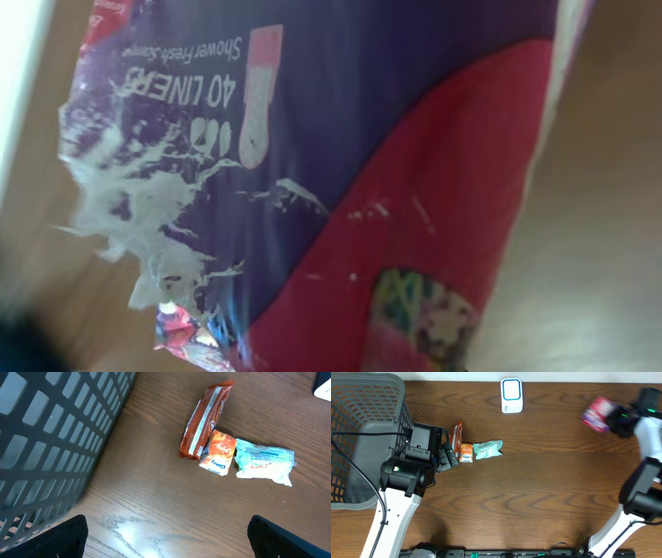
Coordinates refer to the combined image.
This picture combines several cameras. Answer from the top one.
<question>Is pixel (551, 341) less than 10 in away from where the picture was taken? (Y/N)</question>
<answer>Y</answer>
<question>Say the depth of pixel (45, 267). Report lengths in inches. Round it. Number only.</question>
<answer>14</answer>
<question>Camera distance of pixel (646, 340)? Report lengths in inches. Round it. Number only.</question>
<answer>6</answer>
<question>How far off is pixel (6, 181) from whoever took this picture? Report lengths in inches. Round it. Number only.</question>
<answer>14</answer>
